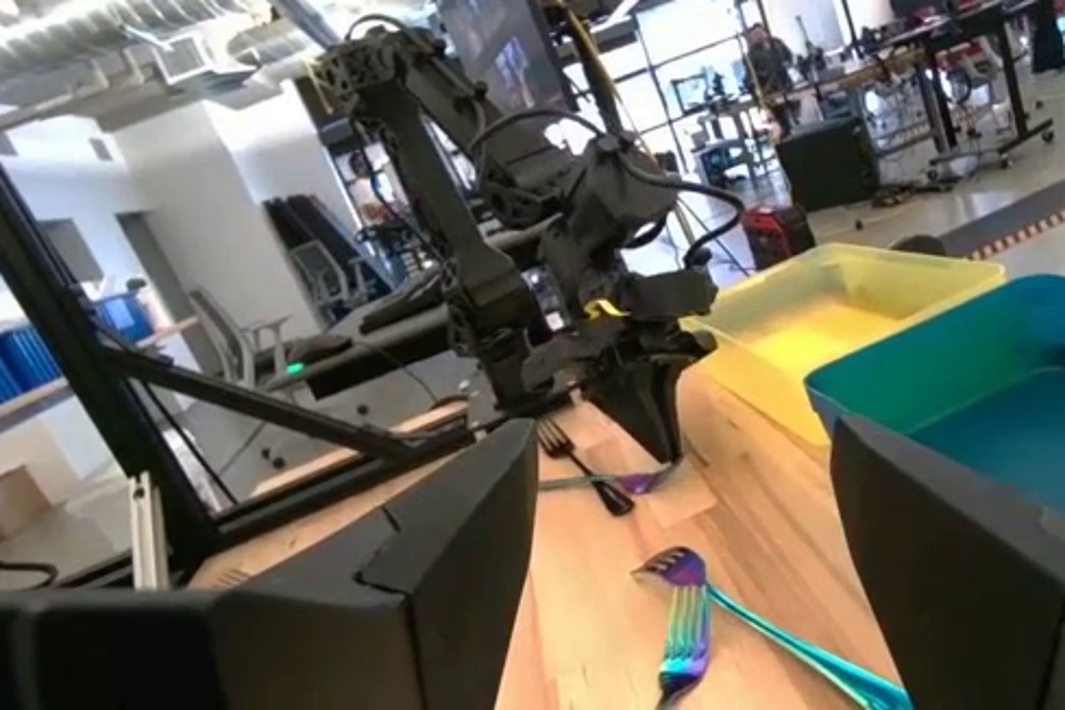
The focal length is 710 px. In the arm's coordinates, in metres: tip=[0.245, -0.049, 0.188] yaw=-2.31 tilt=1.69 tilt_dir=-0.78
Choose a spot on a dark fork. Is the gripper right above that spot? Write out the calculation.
Dark fork: pixel (623, 506)
Spot straight below the gripper: below the picture
Gap right in the picture ~ -0.082 m
Gap up in the picture ~ 0.363 m
Picture right, in the arm's axes = (cos(yaw), sin(yaw)) = (cos(-2.31), sin(-2.31)) = (-0.674, -0.739)
Picture up, in the arm's axes = (-sin(yaw), cos(yaw)) = (0.739, -0.674)
Move = gap right * picture right + gap up * picture up = -0.082 * (-0.674, -0.739) + 0.363 * (0.739, -0.674) = (0.324, -0.184) m
Target = tip + move = (0.245, -0.049) + (0.324, -0.184) = (0.569, -0.233) m
Length of the move = sqrt(0.324**2 + (-0.184)**2) = 0.373 m
Lined up (within 0.02 m)? 0.373 >= 0.02, so no
